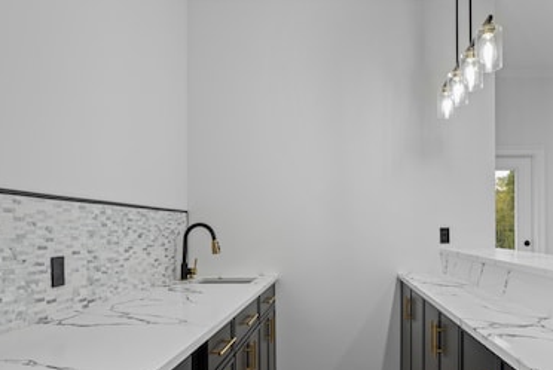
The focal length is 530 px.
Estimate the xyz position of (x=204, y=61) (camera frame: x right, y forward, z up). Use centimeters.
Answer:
(-46, 368, 81)

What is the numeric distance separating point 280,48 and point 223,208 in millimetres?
1132

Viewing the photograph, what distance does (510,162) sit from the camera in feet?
17.0

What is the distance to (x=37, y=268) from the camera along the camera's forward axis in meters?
1.83

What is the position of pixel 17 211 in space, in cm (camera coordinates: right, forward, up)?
(-79, 175, -9)

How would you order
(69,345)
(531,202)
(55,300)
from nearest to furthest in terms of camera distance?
(69,345) → (55,300) → (531,202)

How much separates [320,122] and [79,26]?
1.69 m

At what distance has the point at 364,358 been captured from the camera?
339 cm

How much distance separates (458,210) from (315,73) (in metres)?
1.31

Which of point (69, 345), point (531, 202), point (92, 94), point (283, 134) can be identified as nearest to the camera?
point (69, 345)

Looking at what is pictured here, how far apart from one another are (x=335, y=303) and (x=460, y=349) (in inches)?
67.8

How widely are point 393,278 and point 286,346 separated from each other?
2.78 ft

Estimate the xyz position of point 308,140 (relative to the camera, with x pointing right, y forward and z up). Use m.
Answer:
(0.22, 3.55, 0.29)

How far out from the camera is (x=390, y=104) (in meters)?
3.51

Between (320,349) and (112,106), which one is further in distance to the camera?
(320,349)

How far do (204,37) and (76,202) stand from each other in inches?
75.2

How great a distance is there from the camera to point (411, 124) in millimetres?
3480

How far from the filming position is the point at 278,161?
356 centimetres

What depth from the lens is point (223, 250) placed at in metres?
3.53

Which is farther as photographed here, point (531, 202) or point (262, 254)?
point (531, 202)

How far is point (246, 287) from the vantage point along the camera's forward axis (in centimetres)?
269

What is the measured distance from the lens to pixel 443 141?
11.3ft

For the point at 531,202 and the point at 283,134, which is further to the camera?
the point at 531,202
